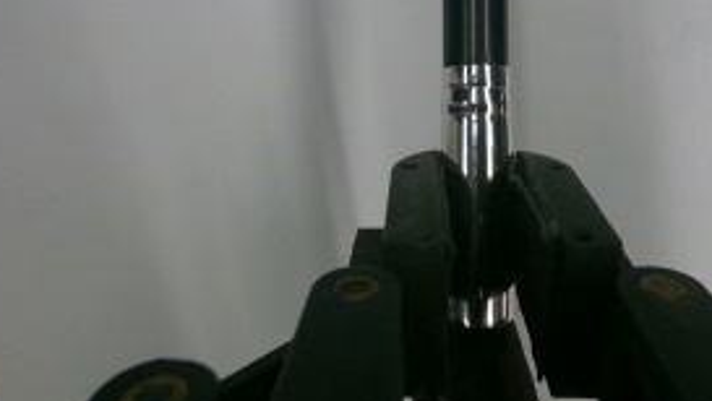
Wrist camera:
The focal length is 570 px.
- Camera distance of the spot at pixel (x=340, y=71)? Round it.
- 16 centimetres
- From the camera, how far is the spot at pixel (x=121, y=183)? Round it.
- 16 centimetres
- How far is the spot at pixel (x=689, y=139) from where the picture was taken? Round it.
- 16 centimetres
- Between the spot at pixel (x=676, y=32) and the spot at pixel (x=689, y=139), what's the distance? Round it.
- 3 centimetres
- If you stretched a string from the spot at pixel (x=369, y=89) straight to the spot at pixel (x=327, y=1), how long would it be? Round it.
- 3 centimetres
